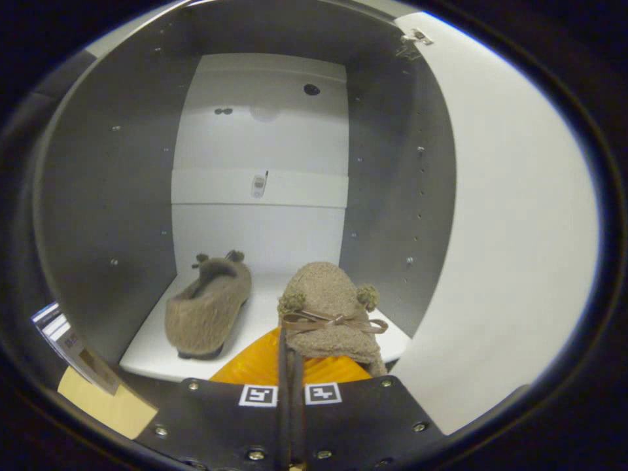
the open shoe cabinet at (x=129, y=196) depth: 0.182m
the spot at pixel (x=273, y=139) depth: 0.379m
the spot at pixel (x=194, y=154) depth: 0.335m
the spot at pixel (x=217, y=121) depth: 0.334m
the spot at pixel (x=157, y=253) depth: 0.278m
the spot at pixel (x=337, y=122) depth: 0.408m
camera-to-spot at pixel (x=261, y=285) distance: 0.364m
